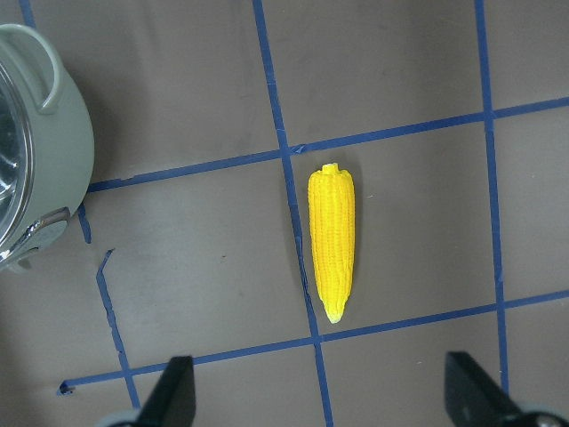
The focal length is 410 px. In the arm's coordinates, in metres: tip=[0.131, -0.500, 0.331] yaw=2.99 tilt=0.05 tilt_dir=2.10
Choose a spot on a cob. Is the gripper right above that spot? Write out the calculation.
Cob: at (331, 184)
Spot straight below the gripper: (289, 222)
Gap right in the image ≈ 0.045 m
Gap up in the image ≈ 0.047 m
Image right, in the arm's axes = (cos(yaw), sin(yaw)) = (cos(2.99), sin(2.99)) = (-0.989, 0.151)
Image up, in the arm's axes = (-sin(yaw), cos(yaw)) = (-0.151, -0.989)
Move = gap right × image right + gap up × image up = 0.045 × (-0.989, 0.151) + 0.047 × (-0.151, -0.989) = (-0.052, -0.040) m
Goal = tip + move = (0.131, -0.500) + (-0.052, -0.040) = (0.079, -0.540) m
Length of the move = √((-0.052)² + (-0.040)²) = 0.066 m
Lined up (within 0.02 m)? 0.066 ≥ 0.02, so no
